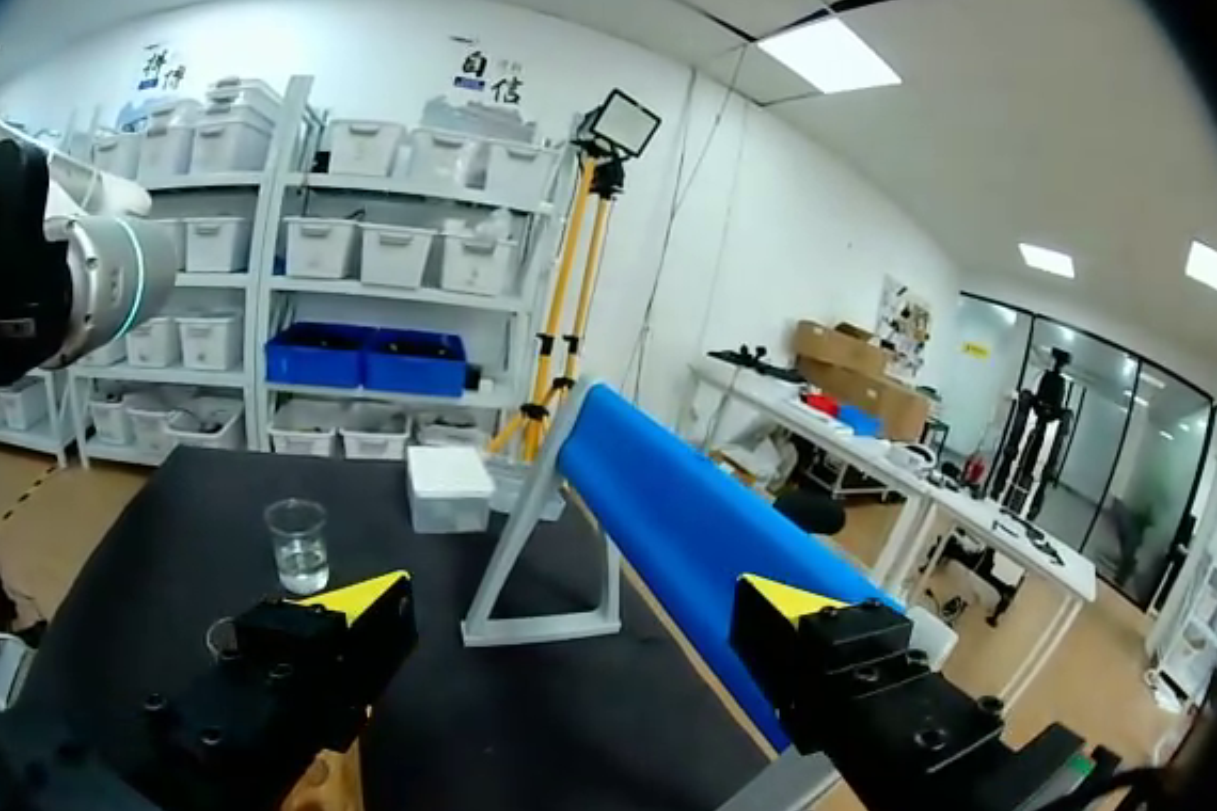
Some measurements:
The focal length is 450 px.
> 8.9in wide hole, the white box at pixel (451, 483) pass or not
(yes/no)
yes
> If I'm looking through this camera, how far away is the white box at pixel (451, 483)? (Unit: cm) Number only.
55.9
